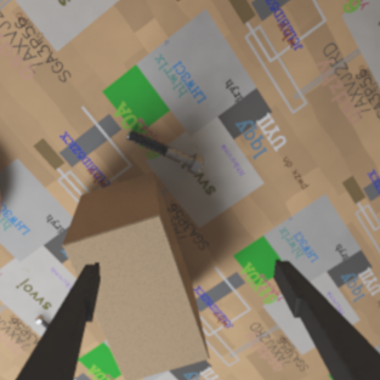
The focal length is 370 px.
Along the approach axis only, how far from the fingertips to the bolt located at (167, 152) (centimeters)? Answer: 9.0cm
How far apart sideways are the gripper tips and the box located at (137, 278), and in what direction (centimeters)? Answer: left 2.5cm
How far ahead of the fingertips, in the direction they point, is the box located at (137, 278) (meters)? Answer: 0.026m
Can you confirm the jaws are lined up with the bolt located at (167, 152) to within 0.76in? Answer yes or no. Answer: no
